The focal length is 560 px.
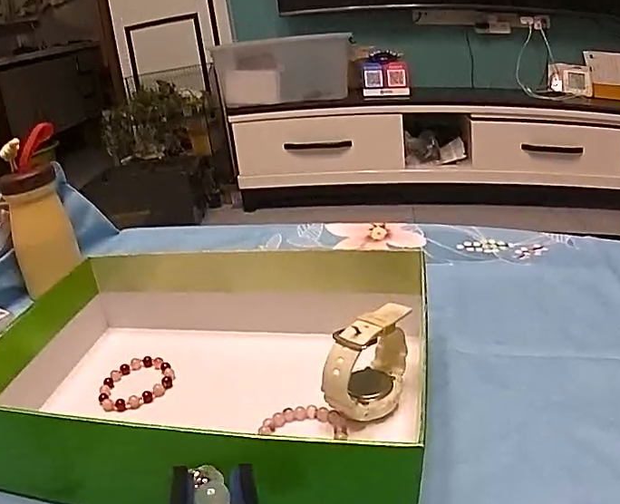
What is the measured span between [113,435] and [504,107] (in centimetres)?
183.0

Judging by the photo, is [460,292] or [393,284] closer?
[393,284]

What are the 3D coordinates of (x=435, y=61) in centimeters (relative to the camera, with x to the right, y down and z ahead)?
(50.6, -75.2, 207.2)

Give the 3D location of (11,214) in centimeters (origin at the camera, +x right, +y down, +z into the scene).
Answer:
(-30.4, -4.7, 51.9)

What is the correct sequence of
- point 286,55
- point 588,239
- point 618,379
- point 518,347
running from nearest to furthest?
point 618,379 < point 518,347 < point 588,239 < point 286,55

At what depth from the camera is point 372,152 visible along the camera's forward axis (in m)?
1.92

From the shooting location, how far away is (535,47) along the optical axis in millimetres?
1956

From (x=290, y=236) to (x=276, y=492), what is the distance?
410 millimetres

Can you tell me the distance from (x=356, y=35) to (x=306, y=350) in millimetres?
1902

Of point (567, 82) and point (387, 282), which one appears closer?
point (387, 282)

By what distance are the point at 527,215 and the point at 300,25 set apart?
1.10m

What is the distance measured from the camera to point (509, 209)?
1.94 metres

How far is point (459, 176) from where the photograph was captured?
1.91 m

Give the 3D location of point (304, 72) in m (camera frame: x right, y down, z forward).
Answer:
(-0.005, -0.621, 1.873)

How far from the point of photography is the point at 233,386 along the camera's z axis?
0.38m

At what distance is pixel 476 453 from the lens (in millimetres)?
305

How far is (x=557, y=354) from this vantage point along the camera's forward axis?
0.39m

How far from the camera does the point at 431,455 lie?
1.009ft

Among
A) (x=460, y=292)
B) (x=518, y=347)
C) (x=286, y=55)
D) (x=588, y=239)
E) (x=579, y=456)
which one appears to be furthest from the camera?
(x=286, y=55)

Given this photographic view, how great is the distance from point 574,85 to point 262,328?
1967 millimetres

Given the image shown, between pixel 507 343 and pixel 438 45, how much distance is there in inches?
74.51

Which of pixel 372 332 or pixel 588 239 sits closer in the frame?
pixel 372 332

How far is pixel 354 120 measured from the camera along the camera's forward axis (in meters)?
1.88
